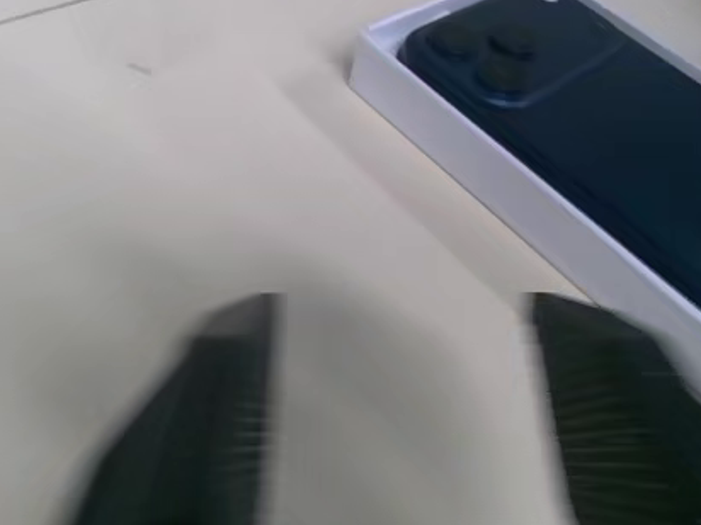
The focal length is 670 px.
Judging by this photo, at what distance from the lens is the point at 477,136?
17.3 cm

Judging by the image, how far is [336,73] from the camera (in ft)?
0.70

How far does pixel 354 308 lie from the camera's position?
0.517 ft

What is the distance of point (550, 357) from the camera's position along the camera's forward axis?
0.09 m

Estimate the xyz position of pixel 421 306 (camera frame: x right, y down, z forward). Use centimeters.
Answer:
(1.7, 1.1, 16.3)

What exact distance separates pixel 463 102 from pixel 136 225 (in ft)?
0.29

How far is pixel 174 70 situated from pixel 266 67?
0.03 m

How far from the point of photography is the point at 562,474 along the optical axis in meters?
0.09

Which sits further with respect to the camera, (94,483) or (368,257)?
(368,257)

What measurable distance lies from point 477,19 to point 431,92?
0.115 ft

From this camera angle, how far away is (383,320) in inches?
6.18

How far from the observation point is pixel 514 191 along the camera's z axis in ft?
0.56

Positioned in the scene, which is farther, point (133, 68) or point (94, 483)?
point (133, 68)

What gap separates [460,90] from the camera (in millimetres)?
177

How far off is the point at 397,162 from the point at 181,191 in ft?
0.20

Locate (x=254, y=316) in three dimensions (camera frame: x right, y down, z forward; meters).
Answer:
(-0.013, 0.007, 0.090)

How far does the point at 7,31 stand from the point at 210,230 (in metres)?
0.10

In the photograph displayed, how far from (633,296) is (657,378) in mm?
89

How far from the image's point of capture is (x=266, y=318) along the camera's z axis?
91 millimetres

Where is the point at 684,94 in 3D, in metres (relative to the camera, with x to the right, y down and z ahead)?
(0.097, -0.049, 0.194)

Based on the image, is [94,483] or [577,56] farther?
[577,56]
